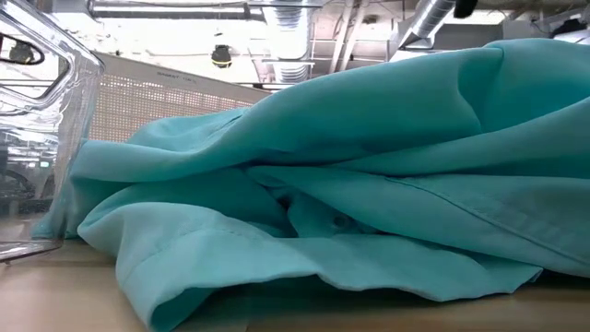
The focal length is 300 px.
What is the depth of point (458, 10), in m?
0.47
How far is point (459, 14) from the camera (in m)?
0.48
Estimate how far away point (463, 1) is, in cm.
45.9
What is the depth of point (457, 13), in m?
0.48
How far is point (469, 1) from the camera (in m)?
0.46
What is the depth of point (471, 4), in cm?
45.9
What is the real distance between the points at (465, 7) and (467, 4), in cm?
0.6
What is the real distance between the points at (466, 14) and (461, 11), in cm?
0.9
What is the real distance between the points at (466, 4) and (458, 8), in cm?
1.2
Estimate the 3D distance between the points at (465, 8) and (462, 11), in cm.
0.5
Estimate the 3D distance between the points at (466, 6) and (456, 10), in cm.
1.3
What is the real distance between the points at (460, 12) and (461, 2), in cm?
1.7
